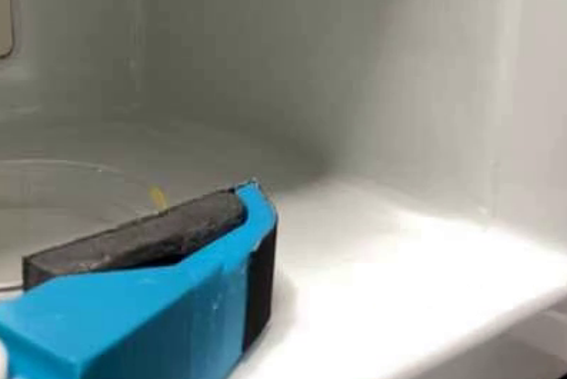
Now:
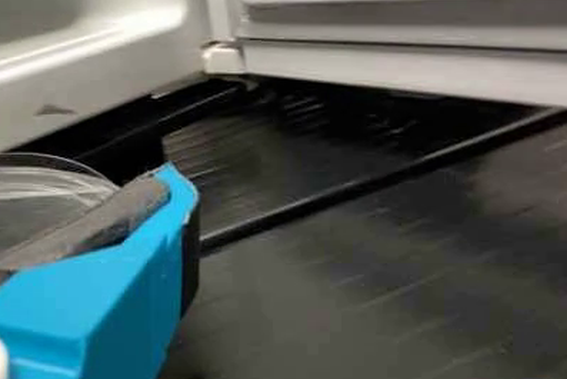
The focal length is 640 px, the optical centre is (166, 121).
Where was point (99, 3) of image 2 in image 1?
[381, 170]
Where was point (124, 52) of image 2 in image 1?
[482, 348]
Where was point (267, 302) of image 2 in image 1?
out of view
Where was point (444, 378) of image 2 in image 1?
out of view
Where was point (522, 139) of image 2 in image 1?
out of view
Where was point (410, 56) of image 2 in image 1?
out of view
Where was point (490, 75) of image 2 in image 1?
out of view
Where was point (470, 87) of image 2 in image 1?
out of view
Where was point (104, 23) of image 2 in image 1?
[396, 218]
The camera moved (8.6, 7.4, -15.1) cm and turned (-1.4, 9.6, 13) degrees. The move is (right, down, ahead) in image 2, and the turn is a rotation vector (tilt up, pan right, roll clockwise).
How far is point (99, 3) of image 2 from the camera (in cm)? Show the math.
In image 1: (381, 170)
Lens distortion: small
With the camera's turn undone = (381, 170) rotated by (1.4, -9.6, -13) degrees = (271, 117)
Parallax in x = 271 - 99 = 172 px
Pixels from centre = 271 - 166 = 105 px
Depth = (focal length * move right - pixels from centre * move ahead) / parallax = (640 * 8.6 - 105 * (-15.1)) / 172 = (5504 - (-1585.5)) / 172 = 7089.5 / 172 = 41.2 cm
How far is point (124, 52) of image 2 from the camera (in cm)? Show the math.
In image 1: (482, 348)
Lens distortion: small
With the camera's turn undone = (482, 348) rotated by (1.4, -9.6, -13) degrees = (394, 256)
Parallax in x = 394 - 124 = 270 px
Pixels from centre = 394 - 166 = 228 px
Depth = (focal length * move right - pixels from centre * move ahead) / parallax = (640 * 8.6 - 228 * (-15.1)) / 270 = (5504 - (-3442.8)) / 270 = 8946.8 / 270 = 33.1 cm
